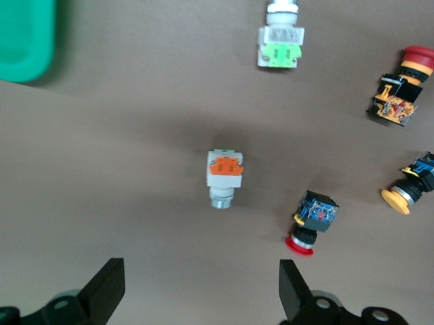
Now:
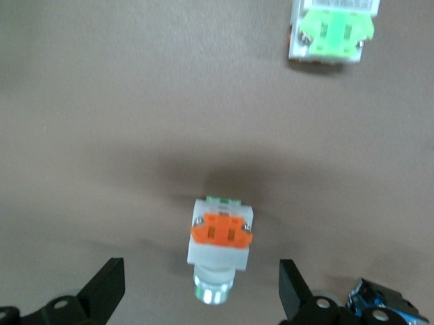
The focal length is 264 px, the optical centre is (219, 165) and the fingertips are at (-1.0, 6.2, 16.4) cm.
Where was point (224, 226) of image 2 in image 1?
[227, 164]
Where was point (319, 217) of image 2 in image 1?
[280, 156]
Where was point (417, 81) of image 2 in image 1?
[331, 74]
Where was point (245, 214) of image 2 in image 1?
[238, 156]
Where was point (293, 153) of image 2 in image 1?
[263, 119]
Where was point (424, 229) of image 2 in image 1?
[340, 159]
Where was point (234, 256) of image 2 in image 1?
[233, 180]
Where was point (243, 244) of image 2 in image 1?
[238, 173]
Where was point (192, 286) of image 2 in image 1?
[208, 201]
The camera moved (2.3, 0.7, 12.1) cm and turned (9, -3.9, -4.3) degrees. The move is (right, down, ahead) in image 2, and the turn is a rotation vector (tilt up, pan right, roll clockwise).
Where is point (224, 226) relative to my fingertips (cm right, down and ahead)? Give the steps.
In image 1: (227, 164)
Lens distortion: small
With the camera's turn undone = (227, 164) rotated by (-9, 3.9, 4.3) degrees = (244, 207)
Shift in x = 244 - 224 = 20 px
Pixels from centre = 244 - 219 = 25 px
Depth = (focal length * move right - pixels from centre * move ahead) / shift = (264 * 2.3 - 25 * 12.1) / 20 = (607.2 - 302.5) / 20 = 304.7 / 20 = 15.2 cm
Right of the camera = (x - centre x) * depth / focal length = (224 - 219) * 15.2 / 264 = 0.3 cm
Down from the camera = (y - centre y) * depth / focal length = (226 - 165) * 15.2 / 264 = 3.5 cm
From the fingertips = (right, down, depth) - fingertips = (0.3, 3.5, 15.2) - (-1.0, 6.2, 16.4) = (1.3, -2.7, -1.2) cm
Would the fingertips close on that exact spot? no
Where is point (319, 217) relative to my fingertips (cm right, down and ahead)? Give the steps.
In image 1: (280, 156)
Lens distortion: small
With the camera's turn undone = (280, 156) rotated by (-9, 3.9, 4.3) degrees = (299, 203)
Shift in x = 299 - 319 = -20 px
Pixels from centre = 299 - 219 = 80 px
Depth = (focal length * move right - pixels from centre * move ahead) / shift = (264 * 2.3 - 80 * 12.1) / (-20) = (607.2 - 968) / (-20) = -360.8 / (-20) = 18.0 cm
Right of the camera = (x - centre x) * depth / focal length = (319 - 219) * 18.0 / 264 = 6.8 cm
Down from the camera = (y - centre y) * depth / focal length = (217 - 165) * 18.0 / 264 = 3.5 cm
From the fingertips = (right, down, depth) - fingertips = (6.8, 3.5, 18.0) - (-1.0, 6.2, 16.4) = (7.8, -2.7, 1.6) cm
Would the fingertips close on that exact spot? no
